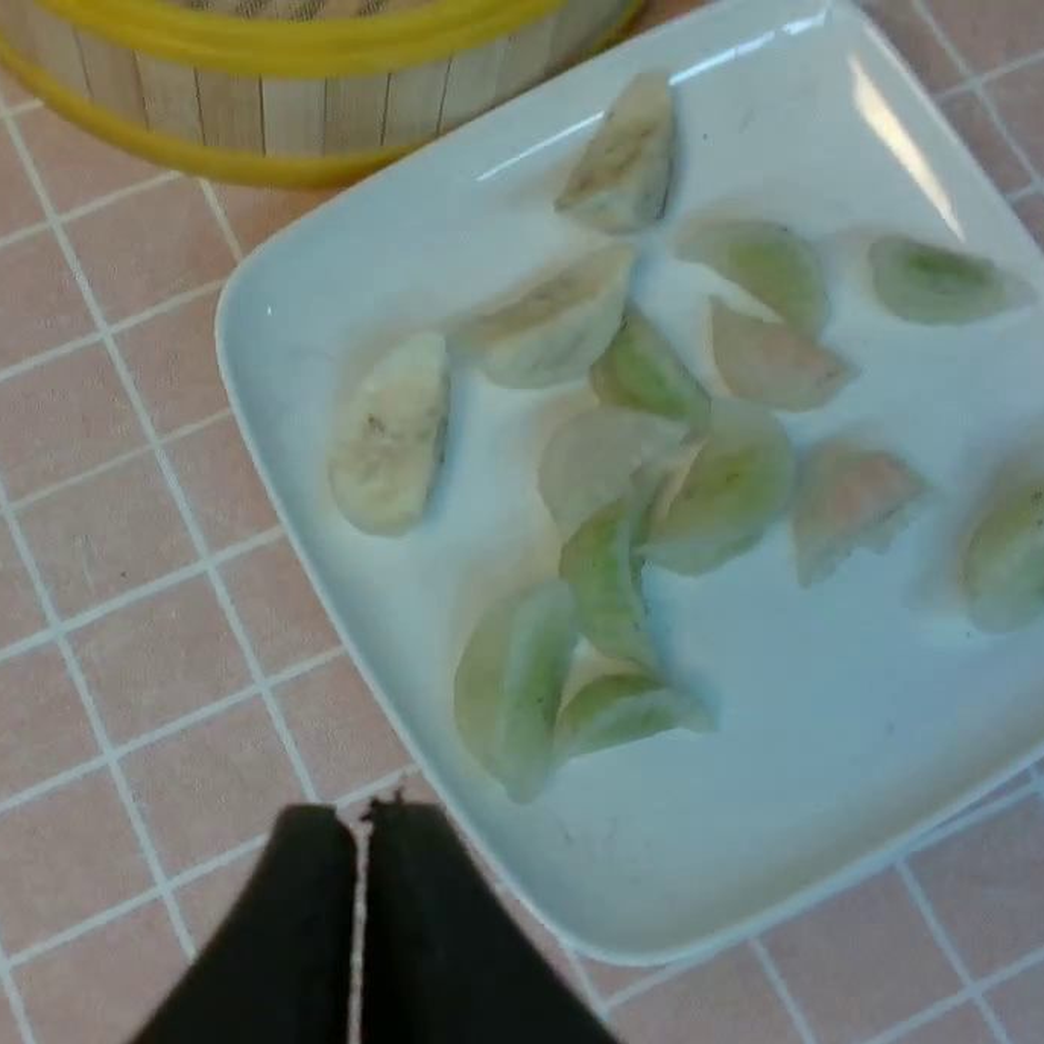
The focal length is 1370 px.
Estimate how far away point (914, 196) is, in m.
0.428
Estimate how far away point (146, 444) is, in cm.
41.1
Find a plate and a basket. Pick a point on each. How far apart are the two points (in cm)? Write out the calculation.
Plate: at (693, 833), depth: about 38.3 cm
Basket: at (268, 93), depth: about 38.4 cm
Gap in the image plane: about 23.8 cm
Depth gap = 38.4 - 38.3 = 0.1 cm
Total distance = sqrt(gap in the image plane^2 + depth gap^2) = sqrt(23.8^2 + 0.1^2) = 23.8 cm
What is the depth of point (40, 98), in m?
0.435
